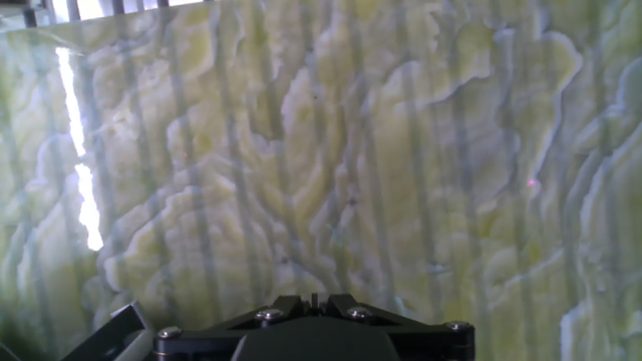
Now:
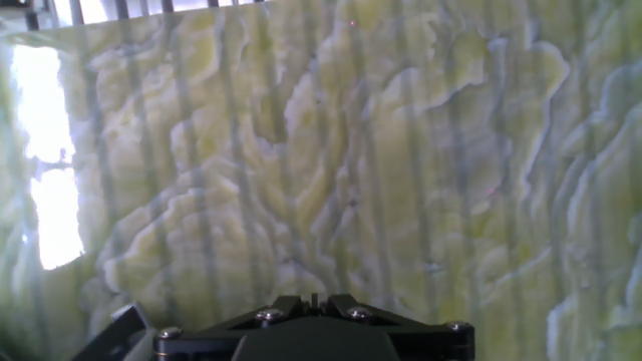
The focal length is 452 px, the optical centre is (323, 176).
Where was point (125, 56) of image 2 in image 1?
[121, 52]
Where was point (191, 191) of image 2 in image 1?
[188, 189]
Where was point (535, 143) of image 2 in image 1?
[545, 139]
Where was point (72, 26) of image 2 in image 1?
[69, 22]
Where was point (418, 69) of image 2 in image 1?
[420, 62]
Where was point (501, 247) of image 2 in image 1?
[509, 248]
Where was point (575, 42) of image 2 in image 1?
[589, 31]
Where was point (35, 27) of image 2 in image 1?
[33, 24]
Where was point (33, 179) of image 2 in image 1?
[33, 177]
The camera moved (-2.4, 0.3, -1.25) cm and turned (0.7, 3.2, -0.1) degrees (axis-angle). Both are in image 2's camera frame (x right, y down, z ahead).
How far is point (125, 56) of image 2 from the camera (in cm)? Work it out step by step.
Match in image 1: (121, 52)
Lens distortion: small
Without the rotation = (121, 52) rotated by (-0.7, -3.2, 0.1) degrees = (91, 54)
Shift in x = 91 - 125 = -34 px
Pixels from centre = 91 - 323 = -232 px
Depth = (focal length * move right - pixels from centre * move ahead) / shift = (452 * (-2.4) - (-232) * (-1.25)) / (-34) = (-1084.8 - 290) / (-34) = -1374.8 / (-34) = 40.4 cm
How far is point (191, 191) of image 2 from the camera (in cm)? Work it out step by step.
Match in image 1: (188, 189)
Lens distortion: small
Without the rotation = (188, 189) rotated by (-0.7, -3.2, 0.1) degrees = (160, 195)
Shift in x = 160 - 191 = -31 px
Pixels from centre = 160 - 323 = -163 px
Depth = (focal length * move right - pixels from centre * move ahead) / shift = (452 * (-2.4) - (-163) * (-1.25)) / (-31) = (-1084.8 - 203.75) / (-31) = -1288.55 / (-31) = 41.6 cm
